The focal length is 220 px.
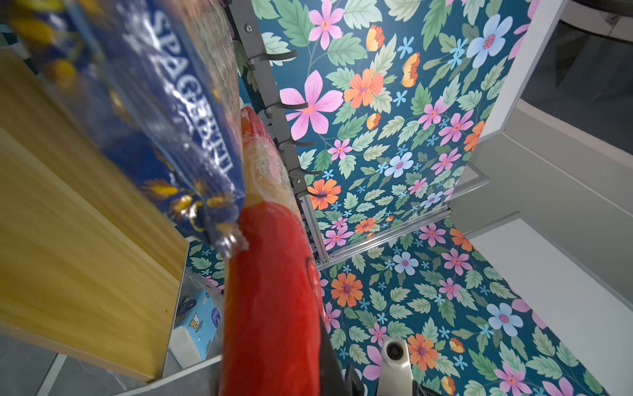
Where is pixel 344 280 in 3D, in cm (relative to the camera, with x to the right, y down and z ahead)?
(15.9, 29.0, 85.6)

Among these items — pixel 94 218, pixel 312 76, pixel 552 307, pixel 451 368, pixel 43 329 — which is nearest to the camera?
pixel 43 329

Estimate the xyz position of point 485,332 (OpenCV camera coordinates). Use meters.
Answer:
(0.549, 0.371, 0.665)

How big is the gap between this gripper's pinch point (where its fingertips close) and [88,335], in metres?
0.223

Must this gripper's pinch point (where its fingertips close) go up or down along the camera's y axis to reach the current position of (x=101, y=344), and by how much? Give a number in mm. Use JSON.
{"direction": "down", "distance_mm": 72}

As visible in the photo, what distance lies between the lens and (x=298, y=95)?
0.427m

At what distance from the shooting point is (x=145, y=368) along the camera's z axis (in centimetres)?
23.6

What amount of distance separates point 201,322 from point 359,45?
2.109 feet

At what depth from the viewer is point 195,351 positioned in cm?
48.5

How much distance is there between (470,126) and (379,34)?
15.71 inches

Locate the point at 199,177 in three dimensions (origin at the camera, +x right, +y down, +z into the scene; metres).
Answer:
(-0.029, -0.006, 0.062)

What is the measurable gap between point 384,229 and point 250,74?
2.390 feet

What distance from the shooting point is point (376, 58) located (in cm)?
41.6

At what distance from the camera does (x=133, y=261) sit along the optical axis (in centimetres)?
26.7

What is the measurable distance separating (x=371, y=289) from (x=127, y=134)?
2.878 feet

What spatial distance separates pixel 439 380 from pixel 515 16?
2.747 feet

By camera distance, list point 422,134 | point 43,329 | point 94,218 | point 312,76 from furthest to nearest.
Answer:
point 422,134
point 312,76
point 94,218
point 43,329

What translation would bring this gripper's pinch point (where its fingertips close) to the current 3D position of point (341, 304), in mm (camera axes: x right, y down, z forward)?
(140, 303, 716)

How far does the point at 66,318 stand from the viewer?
18.3cm

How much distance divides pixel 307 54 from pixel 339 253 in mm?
682

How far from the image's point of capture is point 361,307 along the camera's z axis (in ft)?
2.583

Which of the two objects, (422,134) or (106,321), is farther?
(422,134)

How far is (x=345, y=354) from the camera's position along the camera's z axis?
2.363 ft

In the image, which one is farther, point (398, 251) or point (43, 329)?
point (398, 251)

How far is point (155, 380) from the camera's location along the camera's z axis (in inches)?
9.54

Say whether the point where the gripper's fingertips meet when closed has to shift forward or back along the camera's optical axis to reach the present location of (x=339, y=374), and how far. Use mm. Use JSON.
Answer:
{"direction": "back", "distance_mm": 32}

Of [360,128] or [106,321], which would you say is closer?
[106,321]
